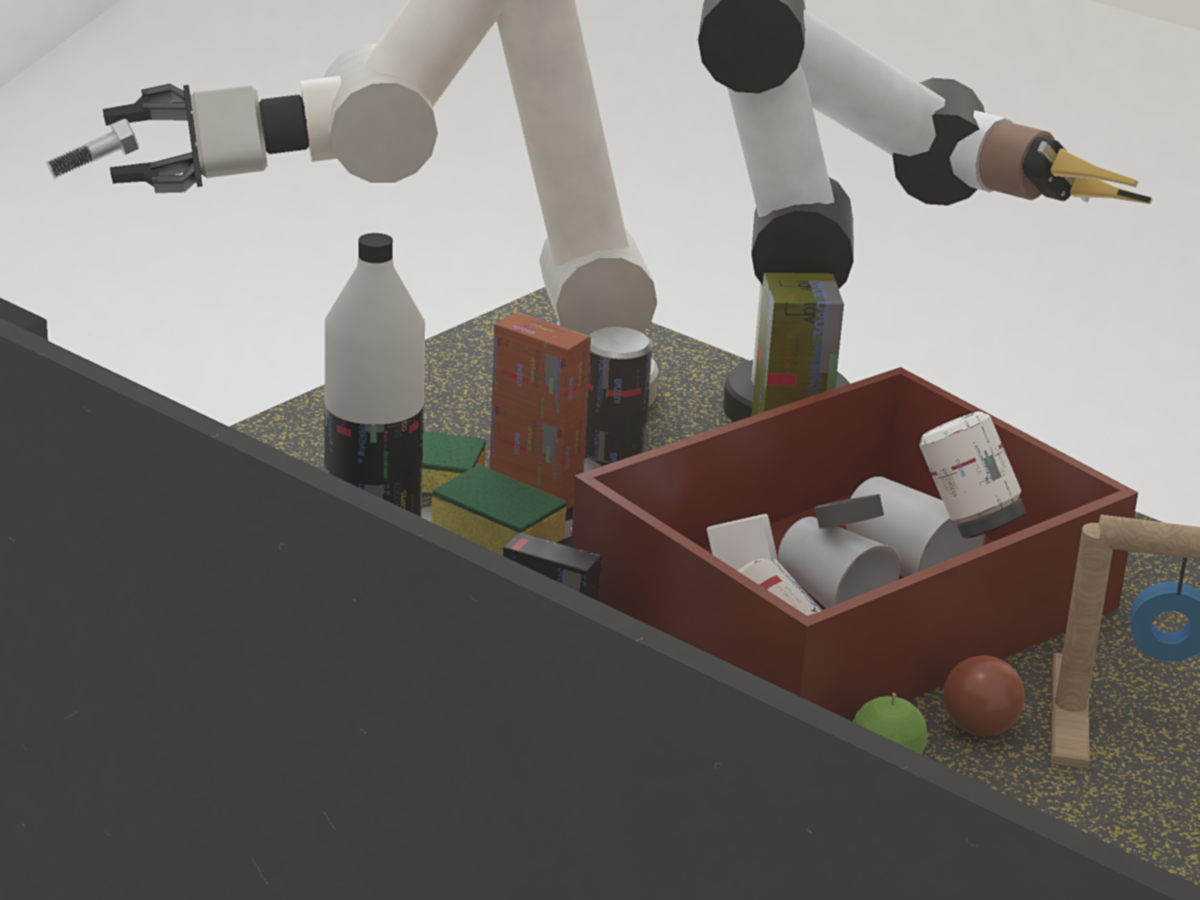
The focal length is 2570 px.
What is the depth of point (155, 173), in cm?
243.1
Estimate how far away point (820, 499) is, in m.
2.463
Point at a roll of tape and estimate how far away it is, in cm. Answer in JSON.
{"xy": [1161, 640], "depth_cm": 213.1}
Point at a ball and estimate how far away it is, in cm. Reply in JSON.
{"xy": [984, 696], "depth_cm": 210.0}
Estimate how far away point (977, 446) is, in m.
2.230
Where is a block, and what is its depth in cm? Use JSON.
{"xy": [742, 541], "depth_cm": 228.3}
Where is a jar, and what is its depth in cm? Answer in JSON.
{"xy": [973, 474], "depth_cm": 223.0}
